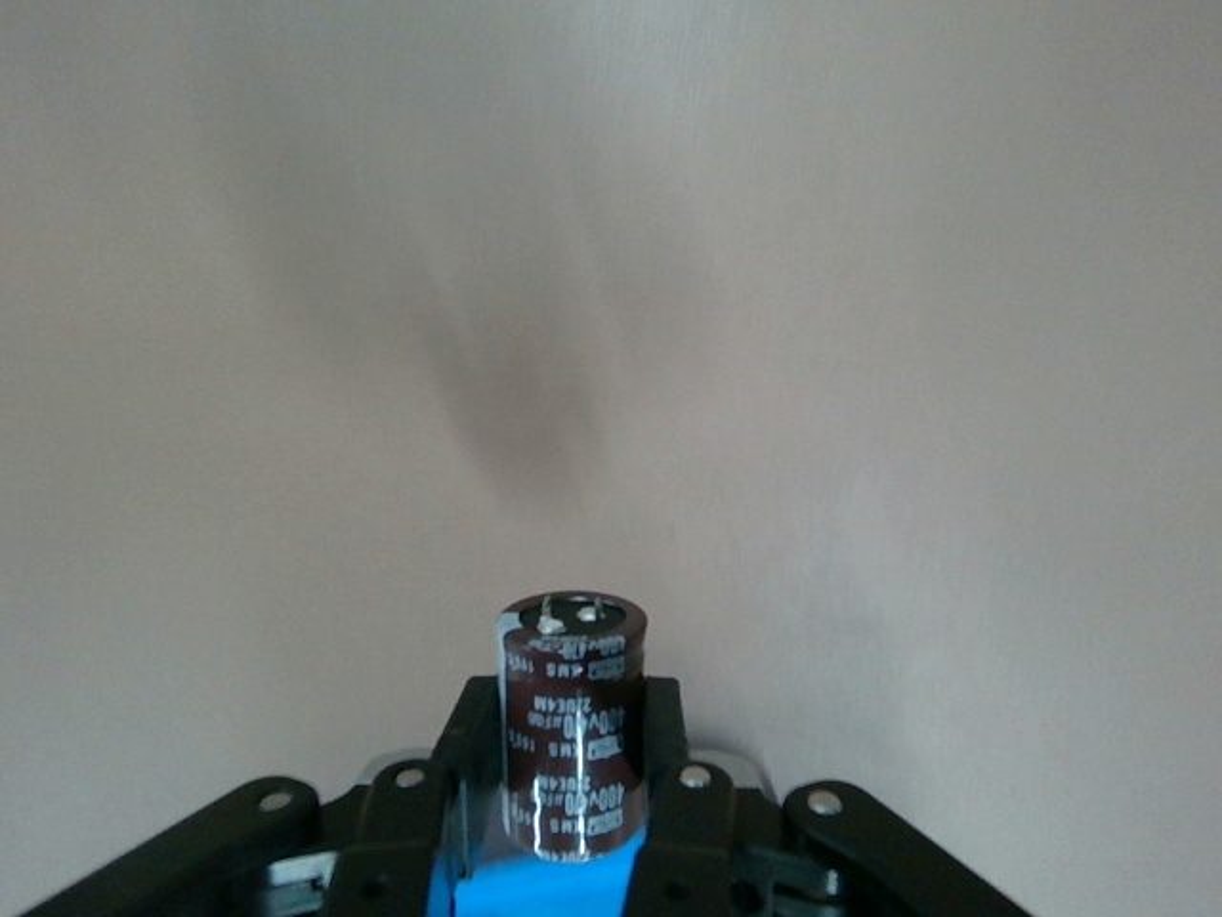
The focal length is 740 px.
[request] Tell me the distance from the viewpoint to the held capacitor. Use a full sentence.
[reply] The held capacitor sits 13.9 cm from the camera.
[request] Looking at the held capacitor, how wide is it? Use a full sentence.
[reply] A gripper closing on the held capacitor needs an opening of about 2.7 cm.
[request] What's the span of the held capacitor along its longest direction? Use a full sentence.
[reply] The span of the held capacitor along its longest direction is 5.2 cm.
